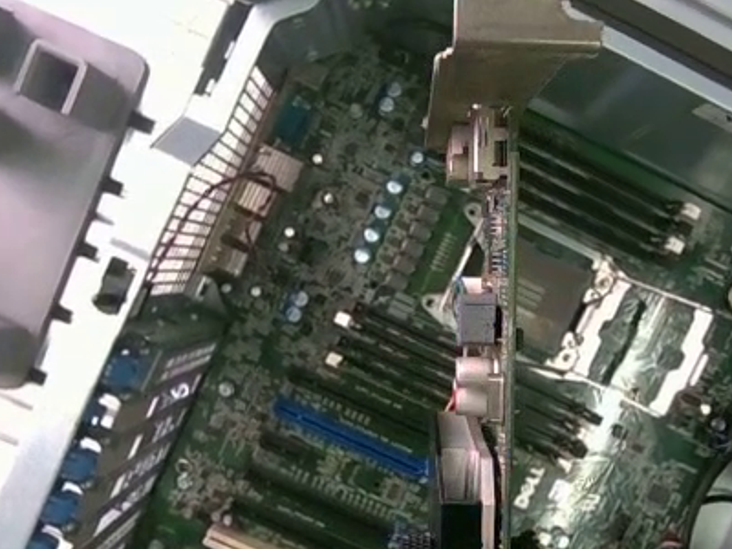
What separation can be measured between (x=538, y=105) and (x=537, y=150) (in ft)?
0.08

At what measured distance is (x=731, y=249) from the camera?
39.2cm

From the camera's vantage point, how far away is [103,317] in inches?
10.24

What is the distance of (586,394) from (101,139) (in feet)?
1.01

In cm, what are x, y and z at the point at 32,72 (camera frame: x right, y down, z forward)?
(-16.8, -10.2, 39.1)

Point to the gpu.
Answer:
[482,346]

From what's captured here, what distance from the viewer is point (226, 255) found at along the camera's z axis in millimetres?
392

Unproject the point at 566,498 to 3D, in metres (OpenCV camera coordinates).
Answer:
(0.115, 0.129, 0.396)

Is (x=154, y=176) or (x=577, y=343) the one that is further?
(x=577, y=343)

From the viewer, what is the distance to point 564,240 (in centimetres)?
39.7

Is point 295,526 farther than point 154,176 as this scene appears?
Yes

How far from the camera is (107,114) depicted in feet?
1.38

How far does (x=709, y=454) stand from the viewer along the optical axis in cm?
39.2

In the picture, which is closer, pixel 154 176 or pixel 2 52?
pixel 154 176

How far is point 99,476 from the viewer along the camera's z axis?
30.5 centimetres

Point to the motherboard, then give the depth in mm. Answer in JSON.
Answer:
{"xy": [346, 332], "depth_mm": 401}

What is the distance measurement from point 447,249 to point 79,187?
0.21m

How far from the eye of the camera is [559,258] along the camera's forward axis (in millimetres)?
397

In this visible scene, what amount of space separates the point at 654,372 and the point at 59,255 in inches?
13.56
